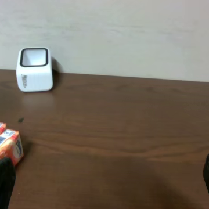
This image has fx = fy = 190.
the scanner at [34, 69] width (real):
8.8 centimetres.
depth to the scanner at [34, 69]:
47.6 centimetres.
